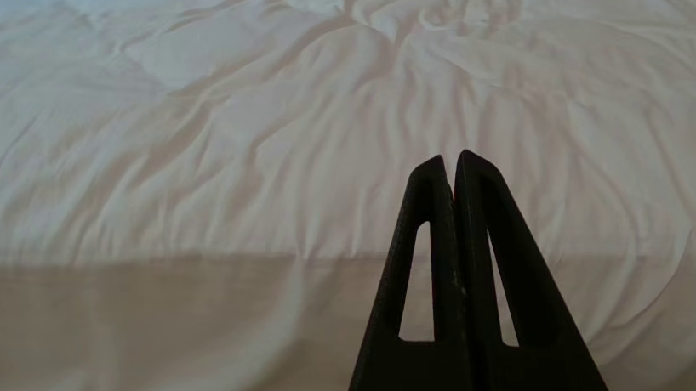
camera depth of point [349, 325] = 41 cm.
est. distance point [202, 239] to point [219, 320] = 7 cm.
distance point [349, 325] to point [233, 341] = 9 cm.
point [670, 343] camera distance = 40 cm.
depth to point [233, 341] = 43 cm.
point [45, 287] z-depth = 42 cm.
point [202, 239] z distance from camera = 40 cm.
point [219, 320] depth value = 42 cm.
